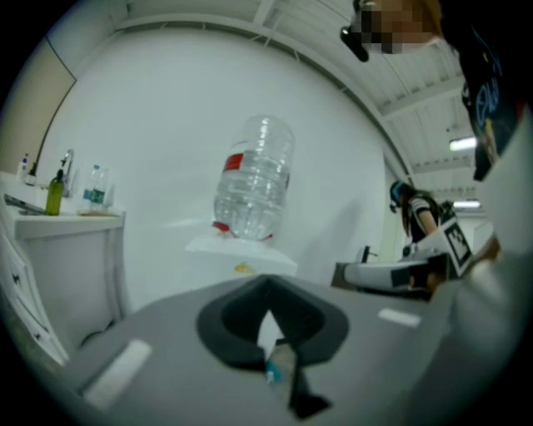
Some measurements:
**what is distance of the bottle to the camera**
342 mm.

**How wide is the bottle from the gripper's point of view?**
212 mm.

